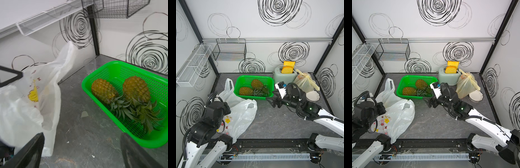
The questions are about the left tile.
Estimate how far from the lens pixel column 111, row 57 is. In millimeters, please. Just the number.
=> 785
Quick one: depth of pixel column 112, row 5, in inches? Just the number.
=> 20.6
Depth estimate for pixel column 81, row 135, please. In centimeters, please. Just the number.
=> 40.5
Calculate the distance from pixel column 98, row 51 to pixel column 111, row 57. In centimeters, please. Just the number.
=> 14.1
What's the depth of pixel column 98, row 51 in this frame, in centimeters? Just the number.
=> 86.3
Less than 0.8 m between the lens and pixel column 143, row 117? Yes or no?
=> yes
